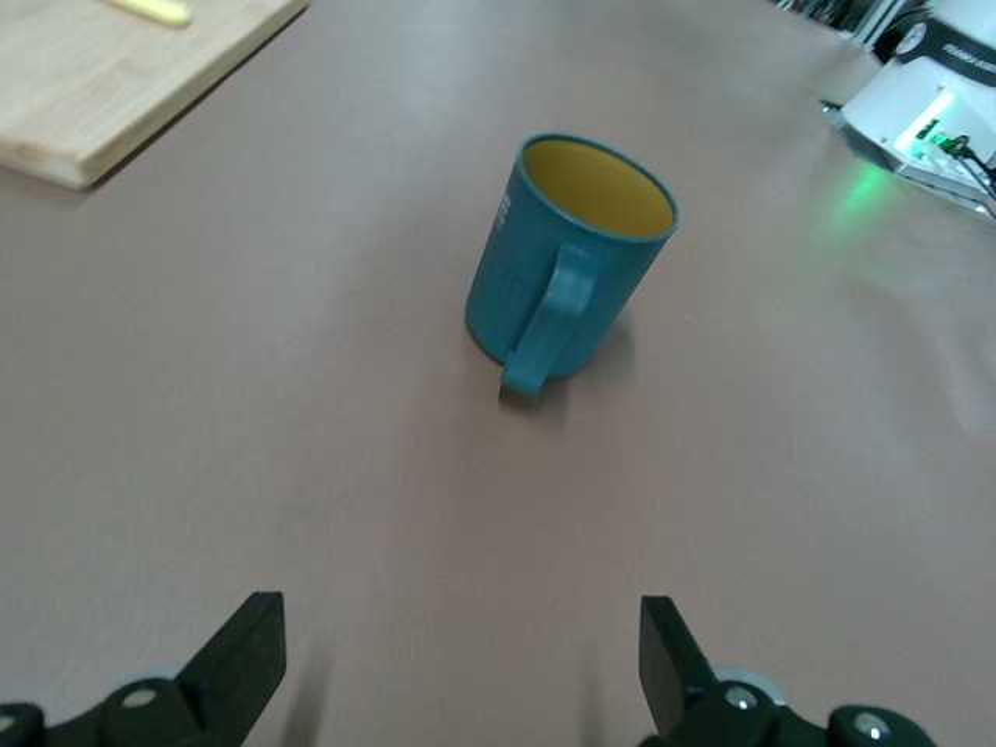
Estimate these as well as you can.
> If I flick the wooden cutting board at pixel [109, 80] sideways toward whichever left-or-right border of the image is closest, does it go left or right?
left
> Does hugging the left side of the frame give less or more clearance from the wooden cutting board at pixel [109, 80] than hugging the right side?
less
